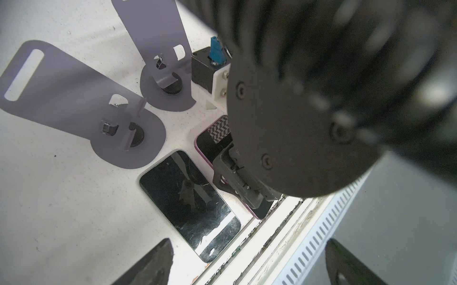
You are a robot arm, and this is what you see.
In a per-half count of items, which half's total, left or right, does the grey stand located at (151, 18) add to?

Left

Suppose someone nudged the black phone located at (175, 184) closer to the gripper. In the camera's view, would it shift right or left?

Right

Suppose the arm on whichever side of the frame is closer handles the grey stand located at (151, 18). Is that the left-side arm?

Yes

